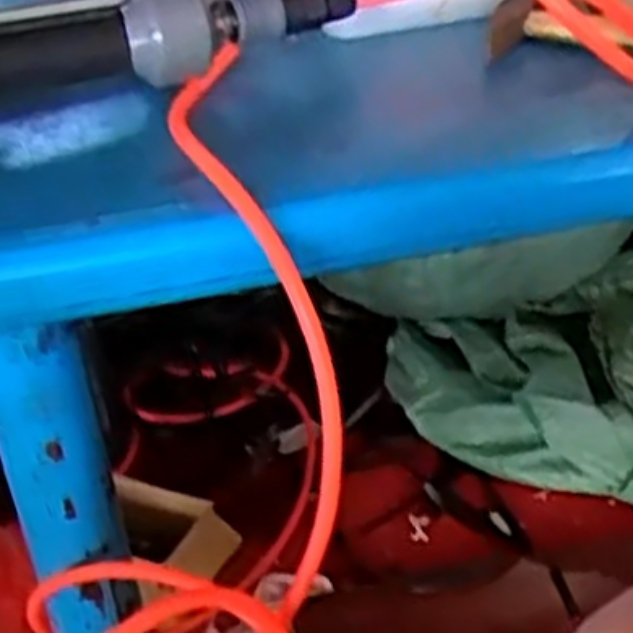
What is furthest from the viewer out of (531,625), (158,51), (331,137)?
(531,625)

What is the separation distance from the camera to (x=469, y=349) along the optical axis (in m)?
1.185

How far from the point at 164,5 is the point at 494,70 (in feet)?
0.626

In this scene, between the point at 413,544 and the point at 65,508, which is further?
the point at 413,544

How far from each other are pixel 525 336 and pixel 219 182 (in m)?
0.660

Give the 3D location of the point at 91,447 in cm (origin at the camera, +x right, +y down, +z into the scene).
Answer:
(-12.6, 7.3, 61.9)

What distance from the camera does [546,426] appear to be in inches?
41.64

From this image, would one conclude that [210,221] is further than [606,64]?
No

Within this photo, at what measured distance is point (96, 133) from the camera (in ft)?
1.945

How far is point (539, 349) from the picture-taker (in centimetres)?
109.9

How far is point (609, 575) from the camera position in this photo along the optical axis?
1005mm

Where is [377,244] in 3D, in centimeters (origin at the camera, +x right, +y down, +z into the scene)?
(2.8, -3.3, 51.8)

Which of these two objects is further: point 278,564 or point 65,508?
point 278,564

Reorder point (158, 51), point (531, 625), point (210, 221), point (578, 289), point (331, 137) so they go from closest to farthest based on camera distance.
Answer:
point (210, 221), point (158, 51), point (331, 137), point (531, 625), point (578, 289)

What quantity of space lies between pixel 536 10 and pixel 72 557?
423mm

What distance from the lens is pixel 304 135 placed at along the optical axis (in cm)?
64.9

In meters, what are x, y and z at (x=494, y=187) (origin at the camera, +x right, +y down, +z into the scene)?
(0.084, -0.061, 0.537)

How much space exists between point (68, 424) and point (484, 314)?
0.651 metres

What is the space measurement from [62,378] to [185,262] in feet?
0.424

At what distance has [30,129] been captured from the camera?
59.4 cm

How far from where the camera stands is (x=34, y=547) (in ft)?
2.142

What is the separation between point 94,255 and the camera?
0.485m

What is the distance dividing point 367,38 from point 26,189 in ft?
0.775
